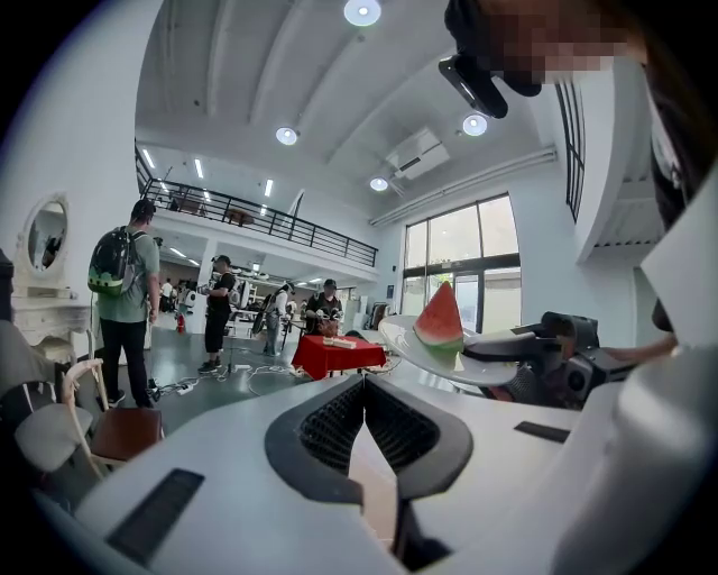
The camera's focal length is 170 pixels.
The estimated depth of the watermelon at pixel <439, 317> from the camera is 0.17 metres.
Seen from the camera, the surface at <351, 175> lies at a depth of 4.97 metres.
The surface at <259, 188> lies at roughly 4.23 metres from the camera.
